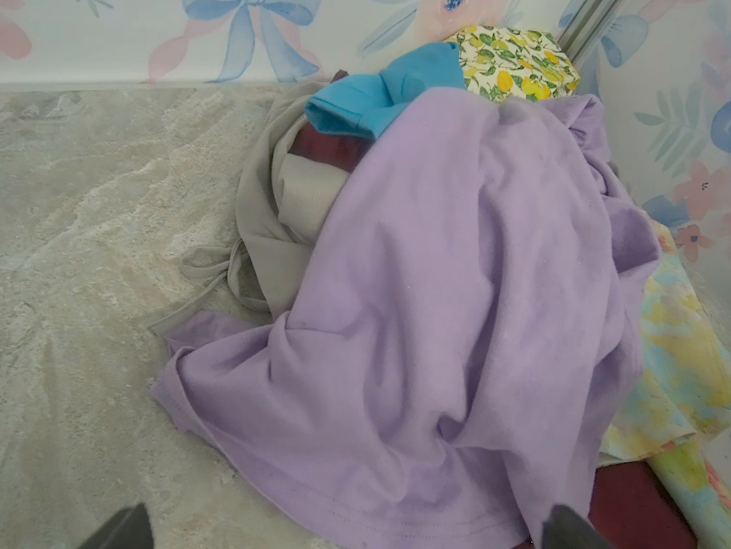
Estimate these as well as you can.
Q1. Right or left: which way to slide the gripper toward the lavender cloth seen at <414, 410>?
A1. Right

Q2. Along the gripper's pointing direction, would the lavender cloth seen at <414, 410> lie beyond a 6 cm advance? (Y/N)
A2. Y

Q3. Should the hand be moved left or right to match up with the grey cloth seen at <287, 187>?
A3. Left

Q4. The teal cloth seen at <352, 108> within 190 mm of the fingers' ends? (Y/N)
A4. N

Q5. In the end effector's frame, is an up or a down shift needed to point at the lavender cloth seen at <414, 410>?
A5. Down

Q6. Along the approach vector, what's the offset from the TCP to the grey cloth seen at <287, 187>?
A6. 17.8 cm

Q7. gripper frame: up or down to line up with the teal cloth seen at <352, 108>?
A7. Up

